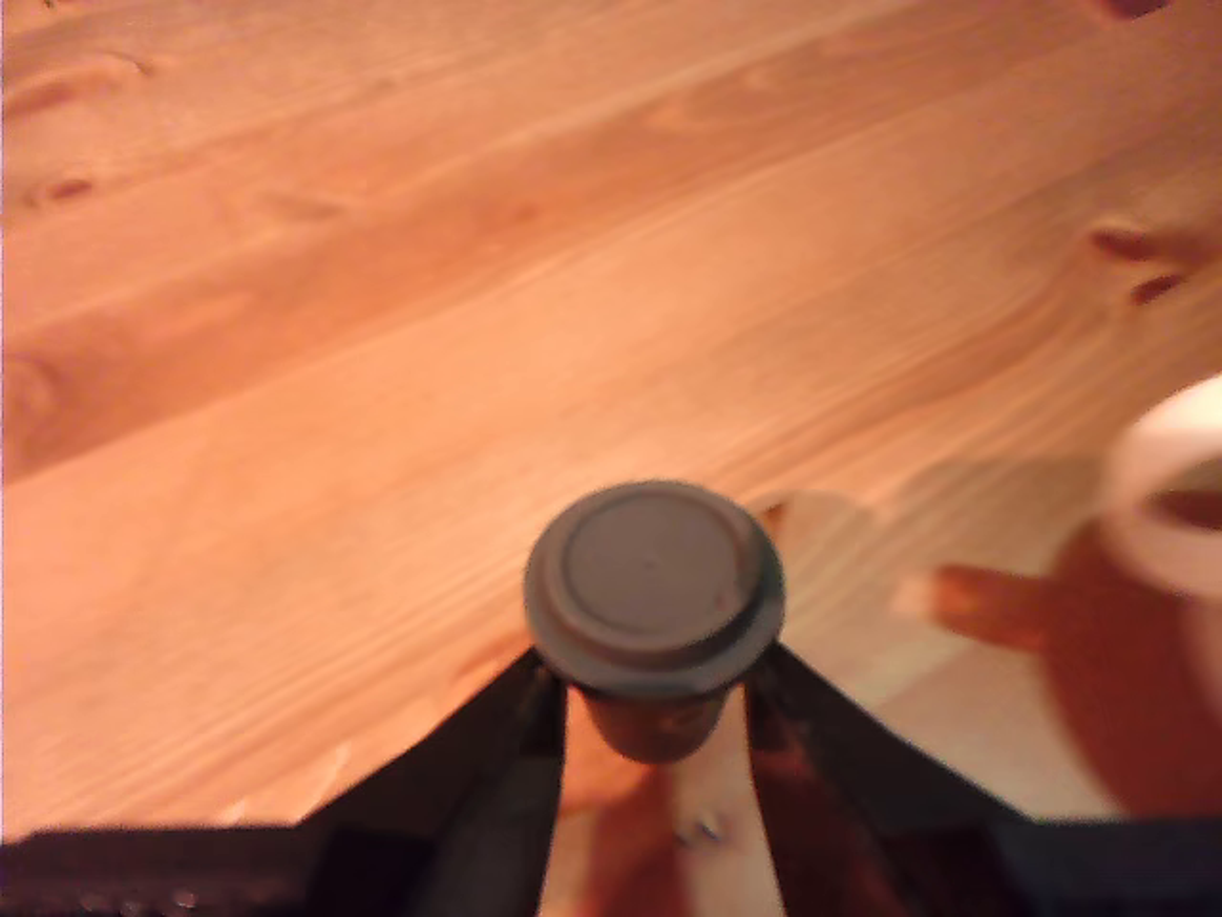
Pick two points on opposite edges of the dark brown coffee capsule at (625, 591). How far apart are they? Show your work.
Physical span ≈ 3.7 cm
Opposite edges: (524, 591), (783, 591)
Span in pixels = 783 - 524 = 259 px
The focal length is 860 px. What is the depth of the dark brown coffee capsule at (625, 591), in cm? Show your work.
Distance = focal length · physical span / span in pixels = 860 · 3.7 / 259 = 12.3 cm
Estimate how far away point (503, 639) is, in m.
0.175
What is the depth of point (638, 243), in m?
0.237
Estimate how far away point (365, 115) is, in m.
0.268
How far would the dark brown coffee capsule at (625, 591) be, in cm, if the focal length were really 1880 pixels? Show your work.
Distance = focal length · physical span / span in pixels = 1880 · 3.7 / 259 = 26.9 cm
